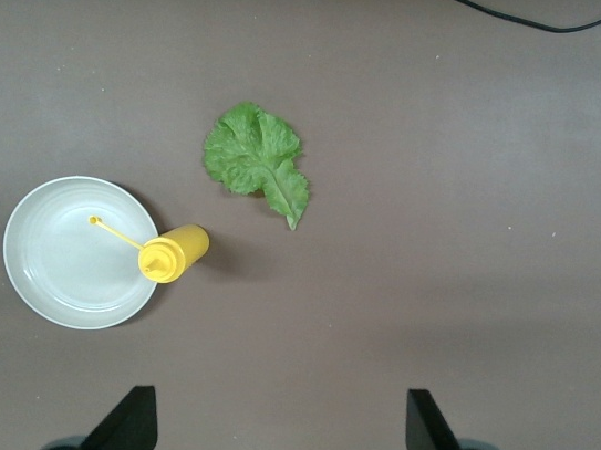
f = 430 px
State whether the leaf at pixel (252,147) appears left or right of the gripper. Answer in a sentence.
Compared with the jaws, the leaf at pixel (252,147) is off to the left.

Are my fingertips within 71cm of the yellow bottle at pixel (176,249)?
yes

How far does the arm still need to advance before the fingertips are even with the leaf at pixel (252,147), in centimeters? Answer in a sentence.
The leaf at pixel (252,147) lies ahead of the gripper tips, along the gripper axis, by 40cm.

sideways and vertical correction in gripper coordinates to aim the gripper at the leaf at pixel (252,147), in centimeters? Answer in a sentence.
The alignment correction needed for the leaf at pixel (252,147) in the gripper's frame is 6cm to the left and 14cm up.

